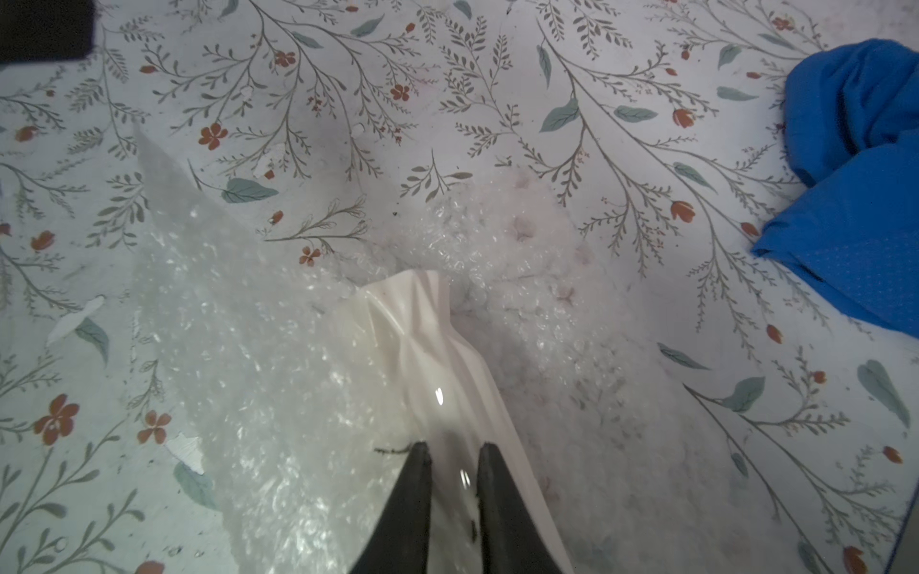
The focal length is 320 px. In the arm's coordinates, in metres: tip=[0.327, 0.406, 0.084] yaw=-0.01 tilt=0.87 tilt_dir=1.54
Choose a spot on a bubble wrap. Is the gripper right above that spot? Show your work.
Bubble wrap: pixel (652, 507)
Going straight down, the gripper lands at: (456, 462)
Offset right in the image ≈ 0.093 m
Offset up in the image ≈ -0.021 m
Image right, in the arm's axes = (cos(yaw), sin(yaw)) = (cos(-0.01), sin(-0.01)) = (1.000, -0.010)
Image up, in the arm's axes = (-sin(yaw), cos(yaw)) = (0.010, 1.000)
Move = offset right * image right + offset up * image up = 0.093 * (1.000, -0.010) + (-0.021) * (0.010, 1.000) = (0.093, -0.022) m
New position = tip + move = (0.327, 0.406) + (0.093, -0.022) = (0.420, 0.384) m
Length of the move = sqrt(0.093^2 + (-0.022)^2) = 0.096 m
Lined up (within 0.02 m)? 0.096 >= 0.02, so no
